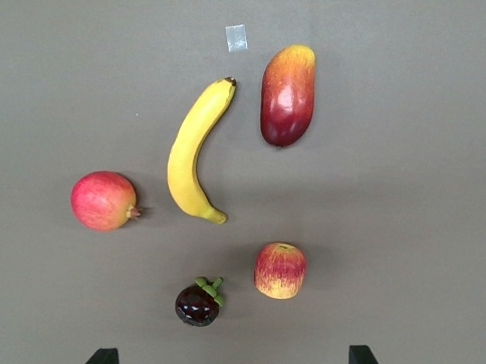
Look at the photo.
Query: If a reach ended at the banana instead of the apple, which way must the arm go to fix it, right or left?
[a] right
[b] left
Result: a
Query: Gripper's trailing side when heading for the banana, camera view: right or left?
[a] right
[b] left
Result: a
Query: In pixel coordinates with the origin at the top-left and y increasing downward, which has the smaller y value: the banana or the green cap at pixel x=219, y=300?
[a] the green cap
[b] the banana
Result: b
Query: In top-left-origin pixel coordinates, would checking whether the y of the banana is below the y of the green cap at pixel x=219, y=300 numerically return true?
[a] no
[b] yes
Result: b
